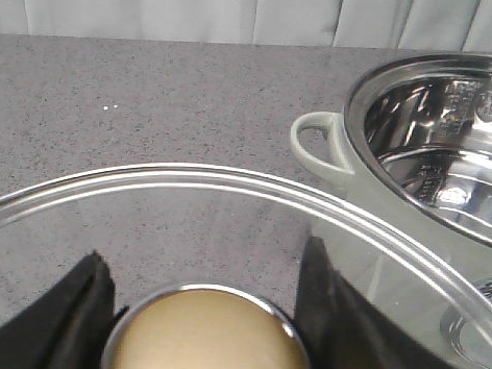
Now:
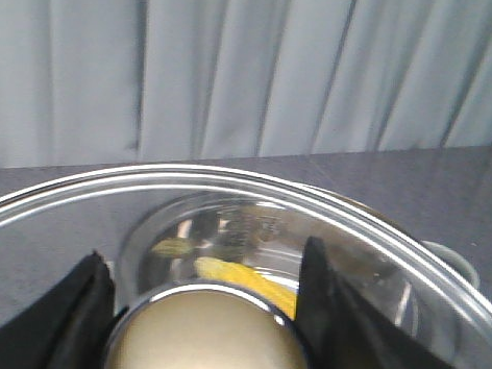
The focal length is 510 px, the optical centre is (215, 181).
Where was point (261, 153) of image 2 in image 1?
[467, 46]
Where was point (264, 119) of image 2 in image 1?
[478, 8]
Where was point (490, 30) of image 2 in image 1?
out of view
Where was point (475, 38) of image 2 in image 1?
out of view
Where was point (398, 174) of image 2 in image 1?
out of view
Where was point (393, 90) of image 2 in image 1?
out of view
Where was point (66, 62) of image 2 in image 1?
out of view
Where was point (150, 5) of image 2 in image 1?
out of view
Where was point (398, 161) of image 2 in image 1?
out of view
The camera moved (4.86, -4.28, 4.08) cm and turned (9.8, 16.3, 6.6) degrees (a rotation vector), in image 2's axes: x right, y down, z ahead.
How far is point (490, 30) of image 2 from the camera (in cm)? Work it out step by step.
Same point in image 1: out of view, so can't triangulate
Depth by eye ≈ 80.9 cm
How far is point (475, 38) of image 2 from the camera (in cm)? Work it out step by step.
Same point in image 1: out of view, so can't triangulate
Depth by eye ≈ 80.8 cm
